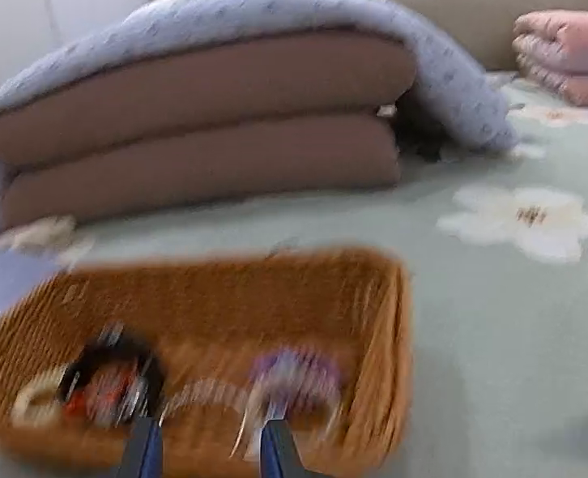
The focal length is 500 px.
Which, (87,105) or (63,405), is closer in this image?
(63,405)

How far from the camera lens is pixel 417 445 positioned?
25.2cm

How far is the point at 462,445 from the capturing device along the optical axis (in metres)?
0.246

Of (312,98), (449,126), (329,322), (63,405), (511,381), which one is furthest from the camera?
(449,126)

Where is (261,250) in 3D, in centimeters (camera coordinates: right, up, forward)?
(-3.4, -1.2, 51.9)

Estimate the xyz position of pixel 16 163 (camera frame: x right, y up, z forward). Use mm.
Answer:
(-425, 131, 686)

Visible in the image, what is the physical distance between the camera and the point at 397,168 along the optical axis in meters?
0.635

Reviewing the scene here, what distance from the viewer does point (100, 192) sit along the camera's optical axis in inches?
26.35

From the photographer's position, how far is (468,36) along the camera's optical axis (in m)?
1.474

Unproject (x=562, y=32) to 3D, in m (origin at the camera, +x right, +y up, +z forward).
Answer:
(0.650, 0.501, 0.989)

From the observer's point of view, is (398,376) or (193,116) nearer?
(398,376)

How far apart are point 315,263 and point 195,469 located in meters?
0.181

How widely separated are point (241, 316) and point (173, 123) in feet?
1.255

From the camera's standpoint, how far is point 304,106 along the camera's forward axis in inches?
25.14

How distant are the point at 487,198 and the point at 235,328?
36.4 cm

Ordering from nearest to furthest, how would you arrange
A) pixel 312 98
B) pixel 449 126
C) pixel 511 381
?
pixel 511 381
pixel 312 98
pixel 449 126

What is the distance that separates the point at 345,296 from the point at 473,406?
113mm

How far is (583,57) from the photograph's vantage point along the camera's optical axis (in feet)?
3.195

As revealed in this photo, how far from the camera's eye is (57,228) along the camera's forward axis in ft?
2.032

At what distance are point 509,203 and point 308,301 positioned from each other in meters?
0.323

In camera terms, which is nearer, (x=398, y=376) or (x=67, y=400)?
(x=398, y=376)

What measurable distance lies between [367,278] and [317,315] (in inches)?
1.77

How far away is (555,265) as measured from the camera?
40.2cm
